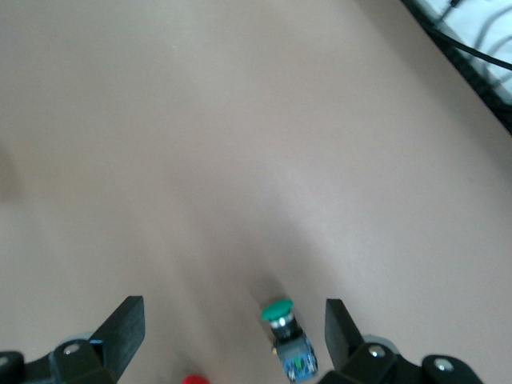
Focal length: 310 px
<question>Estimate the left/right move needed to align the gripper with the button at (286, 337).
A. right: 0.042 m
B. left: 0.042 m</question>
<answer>A</answer>
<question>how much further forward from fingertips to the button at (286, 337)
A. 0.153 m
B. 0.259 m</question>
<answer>A</answer>
